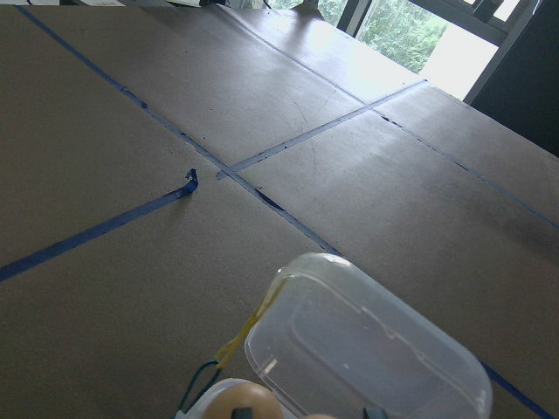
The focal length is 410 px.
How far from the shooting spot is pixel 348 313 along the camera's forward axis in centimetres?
17.6

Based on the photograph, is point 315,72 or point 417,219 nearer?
point 417,219

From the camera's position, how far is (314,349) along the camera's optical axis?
0.24 m

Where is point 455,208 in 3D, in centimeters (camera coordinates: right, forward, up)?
(24.8, 57.4, 0.5)

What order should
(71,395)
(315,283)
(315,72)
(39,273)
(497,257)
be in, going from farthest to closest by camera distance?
(315,72) → (497,257) → (39,273) → (71,395) → (315,283)

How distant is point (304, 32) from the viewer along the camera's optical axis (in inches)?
38.49

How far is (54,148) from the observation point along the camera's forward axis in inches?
14.58

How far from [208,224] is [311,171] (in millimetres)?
183

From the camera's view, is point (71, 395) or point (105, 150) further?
point (105, 150)

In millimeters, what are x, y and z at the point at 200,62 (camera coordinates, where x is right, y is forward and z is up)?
(-123, 631, 232)

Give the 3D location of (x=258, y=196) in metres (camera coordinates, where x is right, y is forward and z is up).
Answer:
(-0.022, 0.429, 0.016)

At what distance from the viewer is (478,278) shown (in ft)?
1.51

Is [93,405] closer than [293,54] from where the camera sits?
Yes

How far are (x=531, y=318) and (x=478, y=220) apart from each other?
0.17 metres

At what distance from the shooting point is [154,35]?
0.65m

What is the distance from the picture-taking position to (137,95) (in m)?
0.49

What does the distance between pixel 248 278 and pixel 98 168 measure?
17.3cm

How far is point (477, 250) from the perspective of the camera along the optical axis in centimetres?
50.8

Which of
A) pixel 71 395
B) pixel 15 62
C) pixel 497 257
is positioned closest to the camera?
pixel 71 395

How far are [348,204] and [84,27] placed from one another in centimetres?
45.2

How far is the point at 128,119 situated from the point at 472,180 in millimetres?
535

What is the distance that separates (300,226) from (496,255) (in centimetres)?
27.6

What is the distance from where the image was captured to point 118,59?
54.3 centimetres
